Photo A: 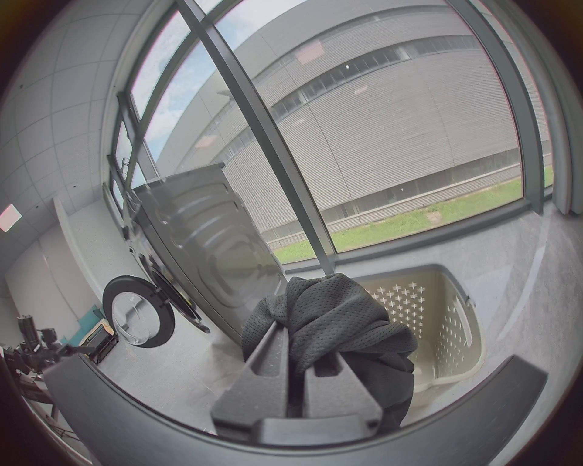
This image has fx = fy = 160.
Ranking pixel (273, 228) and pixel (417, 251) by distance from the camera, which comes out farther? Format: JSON {"answer": "pixel (273, 228)"}
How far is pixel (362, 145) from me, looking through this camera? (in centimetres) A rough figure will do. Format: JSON {"answer_cm": 71}
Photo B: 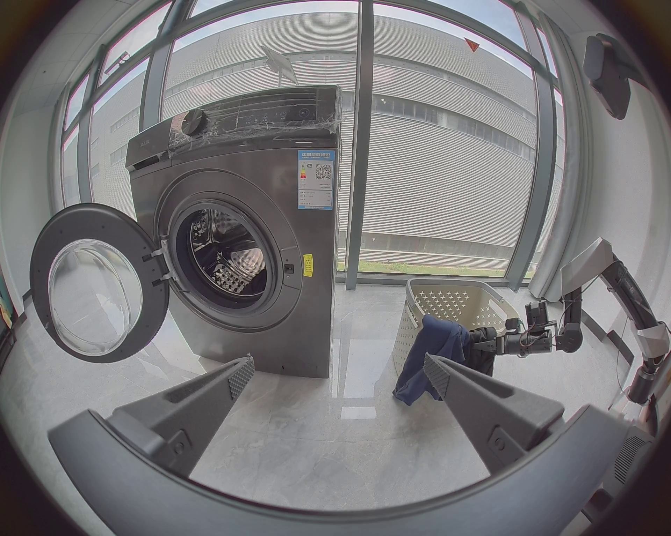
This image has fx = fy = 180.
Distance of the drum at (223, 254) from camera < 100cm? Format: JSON {"answer": true}
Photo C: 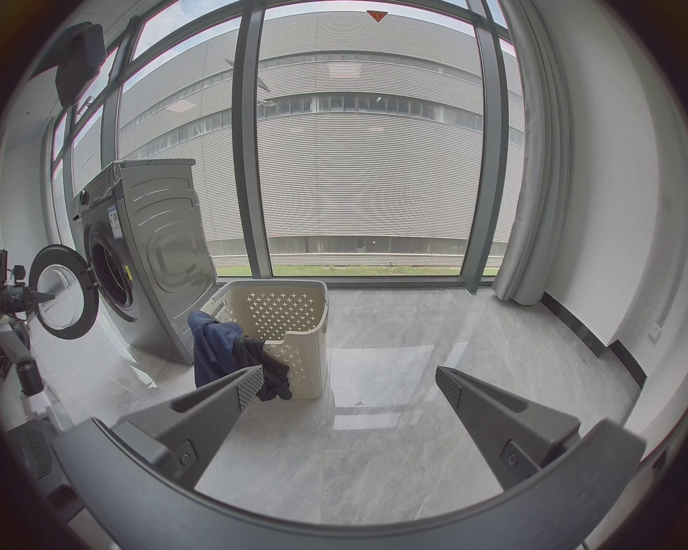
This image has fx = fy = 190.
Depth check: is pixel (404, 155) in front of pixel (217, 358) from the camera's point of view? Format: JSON {"answer": false}
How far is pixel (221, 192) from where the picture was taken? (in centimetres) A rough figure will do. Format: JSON {"answer_cm": 100}
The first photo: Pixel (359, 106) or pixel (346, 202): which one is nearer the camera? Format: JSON {"answer": "pixel (359, 106)"}
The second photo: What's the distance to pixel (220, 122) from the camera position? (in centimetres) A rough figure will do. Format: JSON {"answer_cm": 25}
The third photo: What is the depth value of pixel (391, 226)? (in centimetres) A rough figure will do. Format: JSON {"answer_cm": 115}
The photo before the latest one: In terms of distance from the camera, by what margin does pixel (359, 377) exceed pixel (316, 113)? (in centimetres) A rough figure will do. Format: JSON {"answer_cm": 38}
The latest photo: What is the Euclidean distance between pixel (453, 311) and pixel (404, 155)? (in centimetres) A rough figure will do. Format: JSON {"answer_cm": 98}
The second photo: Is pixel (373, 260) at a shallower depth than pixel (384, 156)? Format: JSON {"answer": false}
